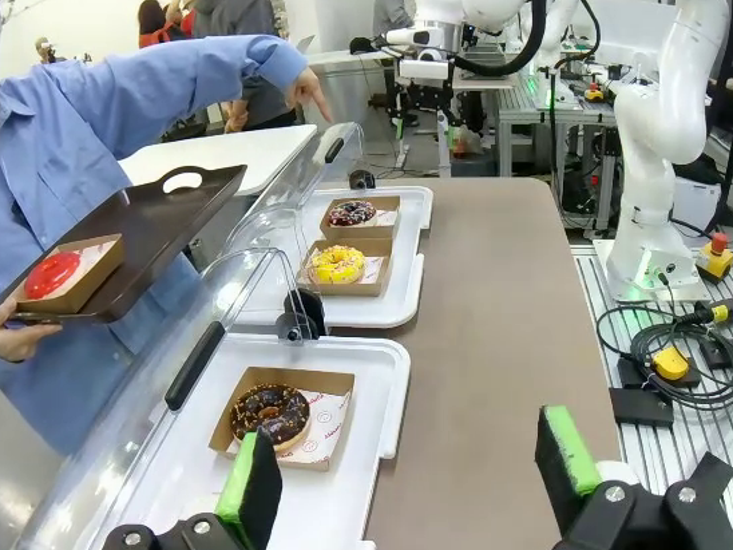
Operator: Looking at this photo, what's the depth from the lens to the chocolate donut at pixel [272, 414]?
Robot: 53.1 cm
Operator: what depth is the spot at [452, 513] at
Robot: 43.4 cm
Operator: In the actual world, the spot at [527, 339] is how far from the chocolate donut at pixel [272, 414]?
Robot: 34.9 cm
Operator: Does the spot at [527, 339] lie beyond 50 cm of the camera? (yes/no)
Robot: Yes
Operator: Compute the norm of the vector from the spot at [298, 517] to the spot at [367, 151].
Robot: 434.0 cm
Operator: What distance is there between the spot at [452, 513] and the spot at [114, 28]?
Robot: 500.3 cm
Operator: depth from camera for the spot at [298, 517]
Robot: 43.7 cm
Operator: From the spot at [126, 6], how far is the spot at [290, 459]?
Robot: 480.7 cm
